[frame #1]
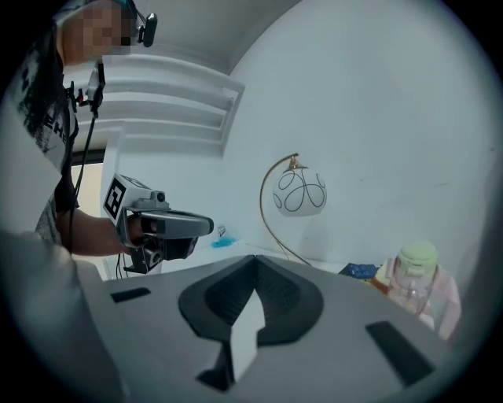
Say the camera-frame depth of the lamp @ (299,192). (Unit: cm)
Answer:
Roughly 23.8 cm.
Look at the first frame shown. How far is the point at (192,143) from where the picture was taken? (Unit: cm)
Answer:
Roughly 92.8 cm.
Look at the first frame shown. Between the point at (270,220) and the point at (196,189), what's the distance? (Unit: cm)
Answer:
Roughly 65.0 cm.
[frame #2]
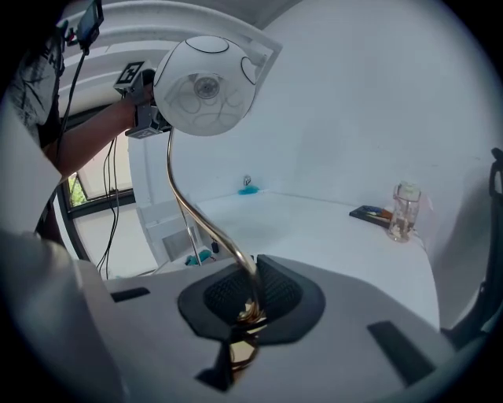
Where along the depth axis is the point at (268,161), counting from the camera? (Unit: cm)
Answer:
Roughly 94.2 cm.
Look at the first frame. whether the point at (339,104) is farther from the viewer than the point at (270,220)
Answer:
Nope.
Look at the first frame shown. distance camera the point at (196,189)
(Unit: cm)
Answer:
Roughly 90.8 cm.
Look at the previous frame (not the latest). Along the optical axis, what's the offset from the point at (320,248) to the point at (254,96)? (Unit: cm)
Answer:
Roughly 23.2 cm.
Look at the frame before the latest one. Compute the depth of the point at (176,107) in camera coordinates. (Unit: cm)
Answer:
Roughly 77.5 cm.
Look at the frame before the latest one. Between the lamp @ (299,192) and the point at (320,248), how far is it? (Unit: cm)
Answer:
Roughly 34.9 cm.
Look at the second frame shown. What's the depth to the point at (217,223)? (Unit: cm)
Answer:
Roughly 48.3 cm.
